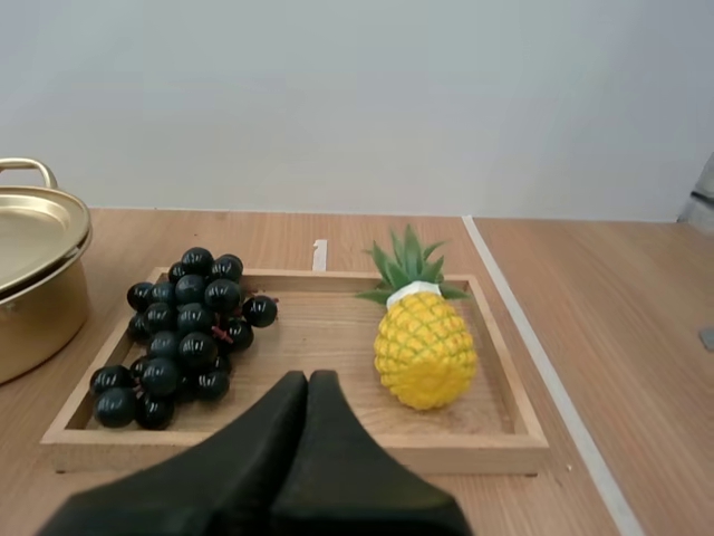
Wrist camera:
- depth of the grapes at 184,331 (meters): 0.25
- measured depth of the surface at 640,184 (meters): 0.49
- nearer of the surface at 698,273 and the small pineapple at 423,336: small pineapple at 423,336
